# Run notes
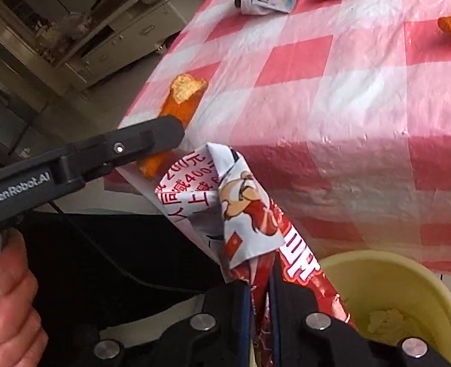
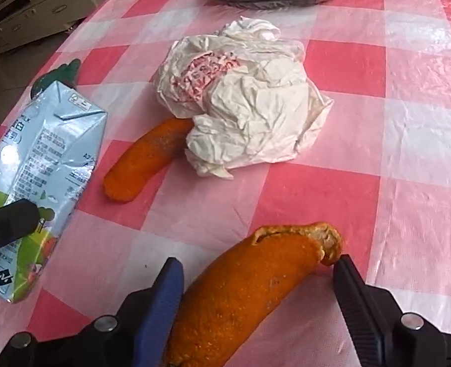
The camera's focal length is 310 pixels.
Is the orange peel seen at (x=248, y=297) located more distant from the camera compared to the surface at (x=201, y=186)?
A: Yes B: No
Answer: B: No
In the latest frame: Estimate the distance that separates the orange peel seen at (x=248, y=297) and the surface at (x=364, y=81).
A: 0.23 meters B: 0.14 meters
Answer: B: 0.14 meters
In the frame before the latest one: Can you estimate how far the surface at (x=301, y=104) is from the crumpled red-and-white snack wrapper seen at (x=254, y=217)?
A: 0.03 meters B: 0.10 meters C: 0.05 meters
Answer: B: 0.10 meters
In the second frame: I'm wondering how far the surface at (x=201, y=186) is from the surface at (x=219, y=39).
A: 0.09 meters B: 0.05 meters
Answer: A: 0.09 meters
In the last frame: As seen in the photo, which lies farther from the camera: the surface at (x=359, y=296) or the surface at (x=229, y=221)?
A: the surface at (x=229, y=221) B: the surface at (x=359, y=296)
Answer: A: the surface at (x=229, y=221)
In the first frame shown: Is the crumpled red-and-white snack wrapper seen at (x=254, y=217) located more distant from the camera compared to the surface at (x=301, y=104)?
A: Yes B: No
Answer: B: No
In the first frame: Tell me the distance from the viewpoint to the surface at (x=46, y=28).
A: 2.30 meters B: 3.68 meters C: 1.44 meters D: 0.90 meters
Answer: A: 2.30 meters
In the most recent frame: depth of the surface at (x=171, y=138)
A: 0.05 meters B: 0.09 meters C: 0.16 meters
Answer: C: 0.16 meters
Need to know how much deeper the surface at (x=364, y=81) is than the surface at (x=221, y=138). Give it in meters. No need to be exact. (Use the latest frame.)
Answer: 0.03 meters.
